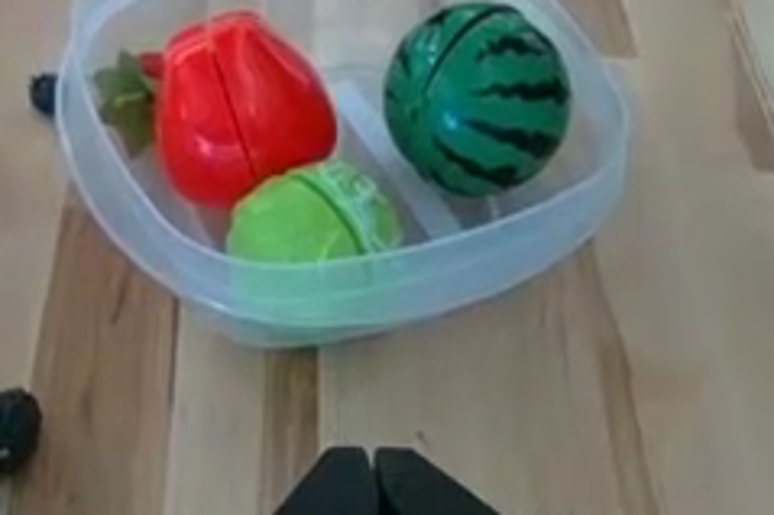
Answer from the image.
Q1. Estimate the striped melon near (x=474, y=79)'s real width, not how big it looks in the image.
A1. Around 2.4 inches.

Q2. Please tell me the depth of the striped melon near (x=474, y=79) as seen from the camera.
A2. Around 12.6 inches.

